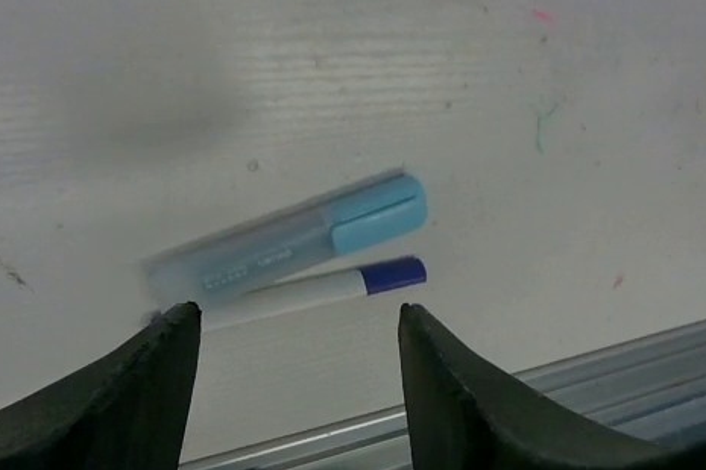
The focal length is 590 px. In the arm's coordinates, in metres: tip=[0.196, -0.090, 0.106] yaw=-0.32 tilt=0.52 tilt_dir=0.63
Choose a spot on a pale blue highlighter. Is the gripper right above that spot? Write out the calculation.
Pale blue highlighter: at (207, 273)
Spot straight below the gripper: (238, 175)
Error right in the image: about -0.017 m
Error up in the image: about -0.036 m
Image right, in the arm's axes = (cos(yaw), sin(yaw)) = (cos(-0.32), sin(-0.32)) = (0.949, -0.315)
Image up, in the arm's axes = (-sin(yaw), cos(yaw)) = (0.315, 0.949)
Move = error right * image right + error up * image up = -0.017 * (0.949, -0.315) + (-0.036) * (0.315, 0.949) = (-0.027, -0.029) m
New position = tip + move = (0.196, -0.090) + (-0.027, -0.029) = (0.169, -0.119) m
Distance to move = sqrt((-0.027)^2 + (-0.029)^2) = 0.040 m
Lined up (within 0.02 m)? 0.040 >= 0.02, so no
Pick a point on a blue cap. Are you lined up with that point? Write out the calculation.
Blue cap: at (386, 209)
Spot straight below the gripper: (238, 175)
Error right in the image: about 0.057 m
Error up in the image: about -0.015 m
Image right, in the arm's axes = (cos(yaw), sin(yaw)) = (cos(-0.32), sin(-0.32)) = (0.949, -0.315)
Image up, in the arm's axes = (-sin(yaw), cos(yaw)) = (0.315, 0.949)
Move = error right * image right + error up * image up = 0.057 * (0.949, -0.315) + (-0.015) * (0.315, 0.949) = (0.049, -0.032) m
New position = tip + move = (0.196, -0.090) + (0.049, -0.032) = (0.245, -0.122) m
Distance to move = sqrt(0.049^2 + (-0.032)^2) = 0.059 m
Lined up (within 0.02 m)? 0.059 >= 0.02, so no
